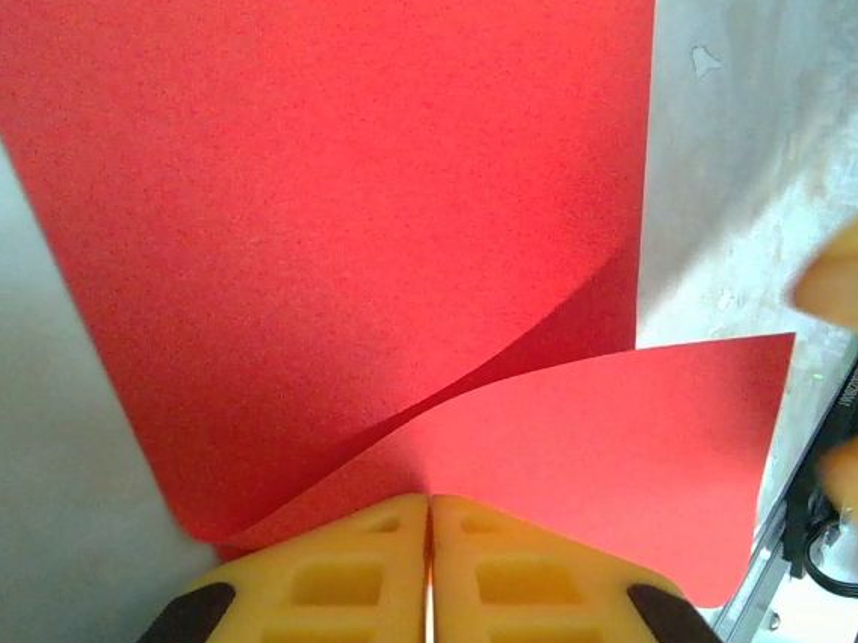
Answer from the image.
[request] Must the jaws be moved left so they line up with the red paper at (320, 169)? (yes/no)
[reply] Yes.
